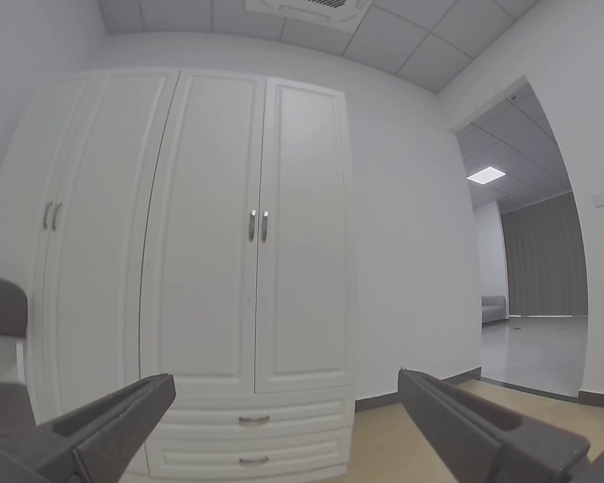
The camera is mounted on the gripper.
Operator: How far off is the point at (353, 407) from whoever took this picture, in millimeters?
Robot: It's roughly 837 millimeters from the lens.
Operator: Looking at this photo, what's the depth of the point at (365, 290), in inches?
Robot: Close to 61.7 inches.
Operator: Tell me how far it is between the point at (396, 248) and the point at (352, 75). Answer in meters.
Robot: ~1.601 meters
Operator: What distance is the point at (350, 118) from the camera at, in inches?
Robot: The depth is 72.0 inches.
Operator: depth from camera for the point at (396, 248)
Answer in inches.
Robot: 67.2 inches or so.
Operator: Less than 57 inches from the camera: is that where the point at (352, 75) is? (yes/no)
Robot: no
